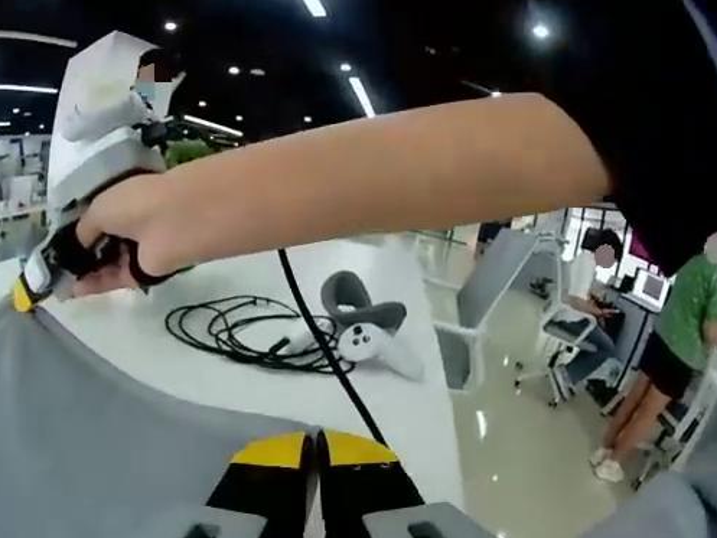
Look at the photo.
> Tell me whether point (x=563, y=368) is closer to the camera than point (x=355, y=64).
Yes
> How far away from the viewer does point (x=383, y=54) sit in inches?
125.9 inches
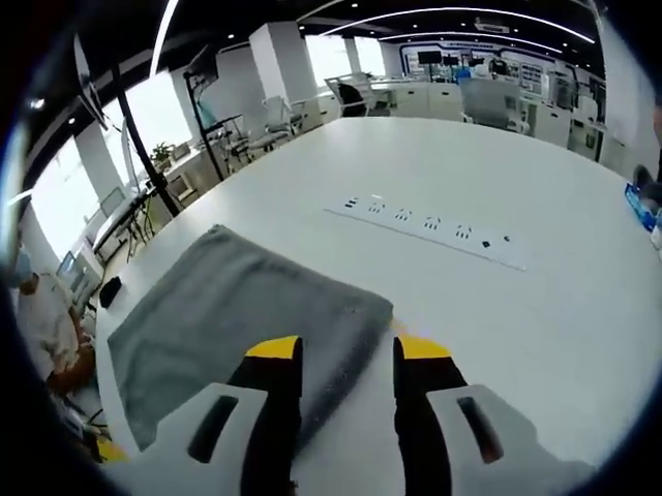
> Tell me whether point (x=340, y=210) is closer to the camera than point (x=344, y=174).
Yes
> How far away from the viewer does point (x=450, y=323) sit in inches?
6.5 inches
